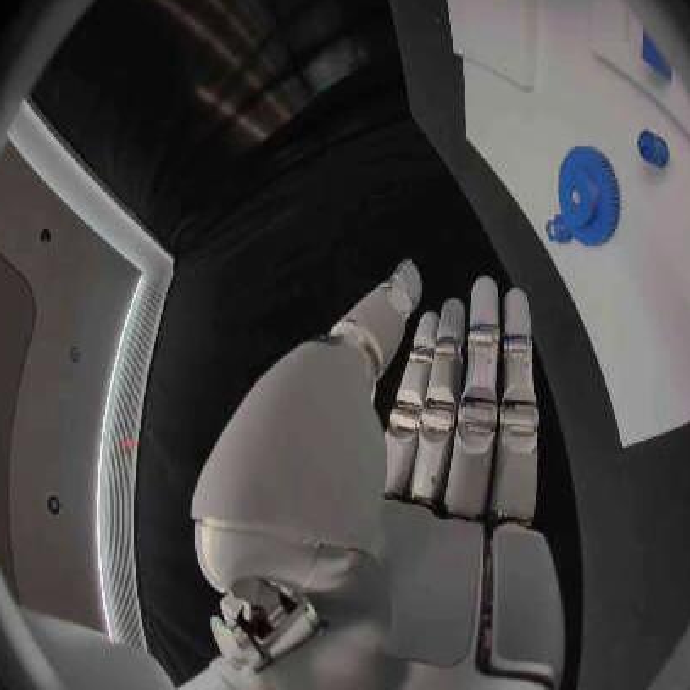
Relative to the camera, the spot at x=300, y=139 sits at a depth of 1075 millimetres.
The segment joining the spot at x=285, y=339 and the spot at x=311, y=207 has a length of 544 millimetres.
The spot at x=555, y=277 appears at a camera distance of 178 millimetres.
